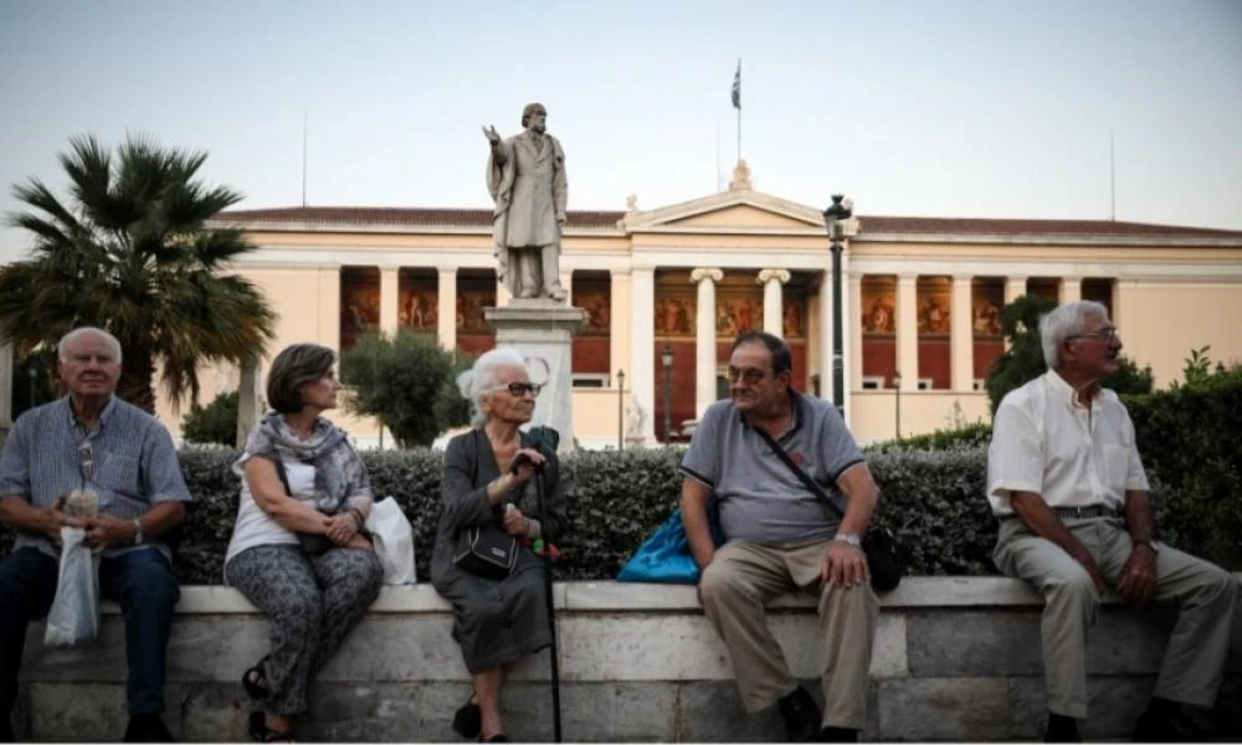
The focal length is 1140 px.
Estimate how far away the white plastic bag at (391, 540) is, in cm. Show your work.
Endpoints: (380, 499), (407, 584)
True span: about 34.7 cm
Span in pixels = sqrt((407 - 380)^2 + (584 - 499)^2) = 89 px
Distance from the camera = focal length * true span / span in pixels = 1140 * 34.7 / 89 = 444.5 cm
